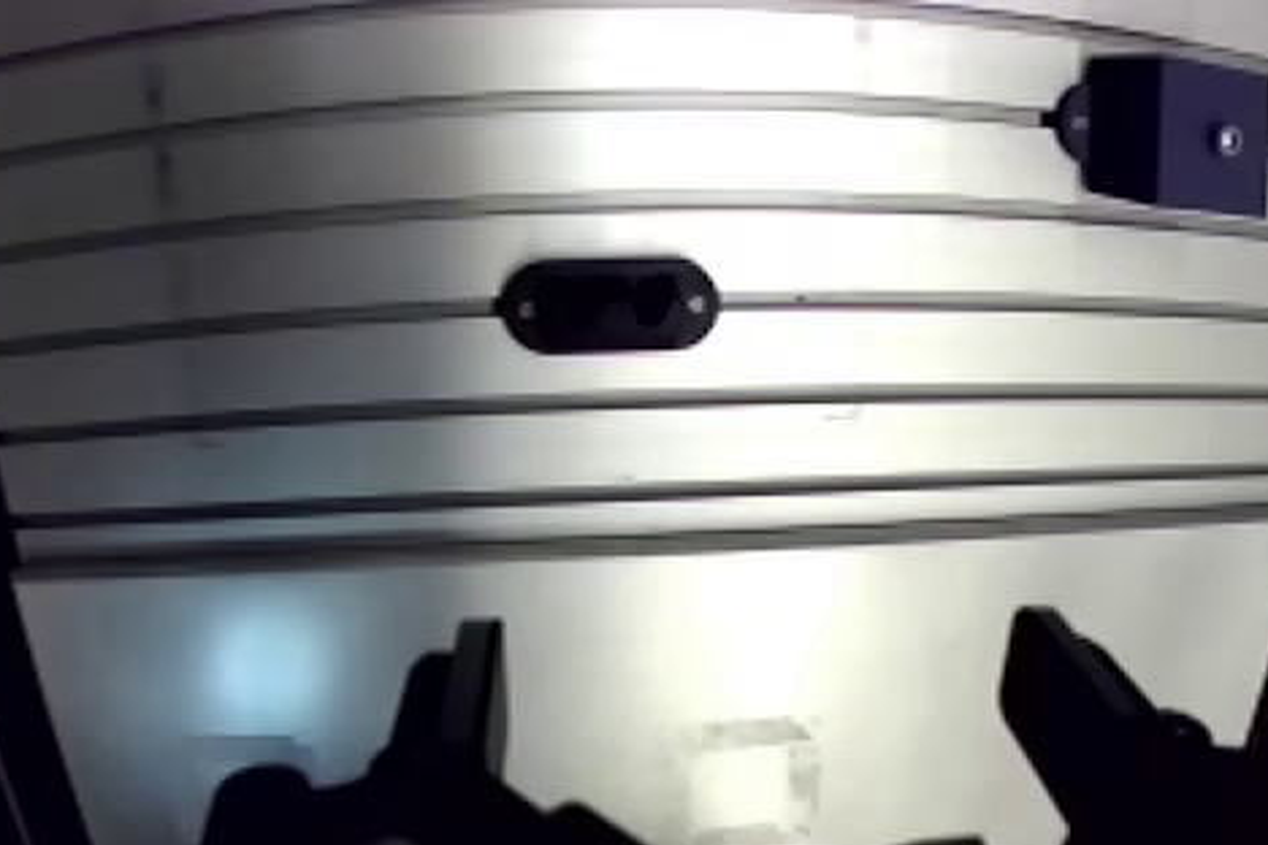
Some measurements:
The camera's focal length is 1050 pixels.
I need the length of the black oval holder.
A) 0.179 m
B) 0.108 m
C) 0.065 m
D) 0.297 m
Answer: B
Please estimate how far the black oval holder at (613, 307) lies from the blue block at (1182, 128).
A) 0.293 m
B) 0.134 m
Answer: A
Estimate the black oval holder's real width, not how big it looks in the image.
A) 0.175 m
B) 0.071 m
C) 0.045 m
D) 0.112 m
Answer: C
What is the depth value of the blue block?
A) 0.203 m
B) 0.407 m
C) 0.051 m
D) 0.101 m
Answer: B
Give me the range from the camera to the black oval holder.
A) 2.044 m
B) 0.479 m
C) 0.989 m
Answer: B
